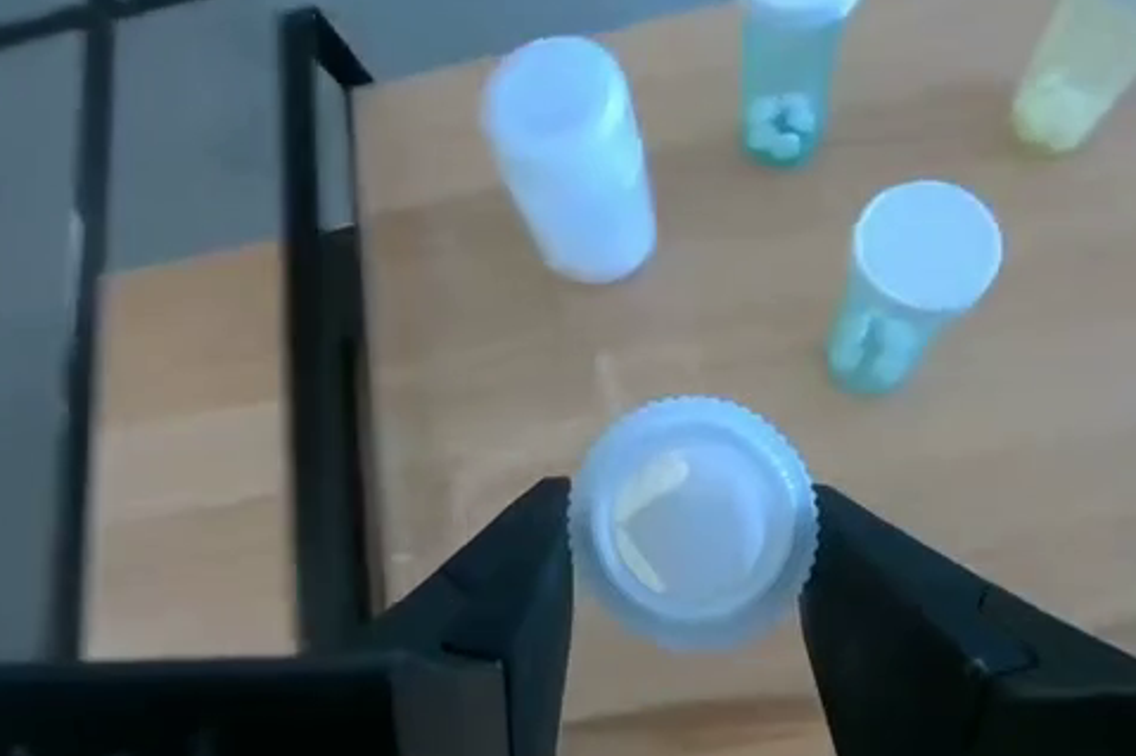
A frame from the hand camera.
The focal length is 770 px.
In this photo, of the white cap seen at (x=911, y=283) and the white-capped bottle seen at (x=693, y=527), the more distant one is the white cap.
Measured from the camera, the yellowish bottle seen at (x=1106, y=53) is 17.3 centimeters away.
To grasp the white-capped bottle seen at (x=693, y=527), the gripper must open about 3.1 centimeters.
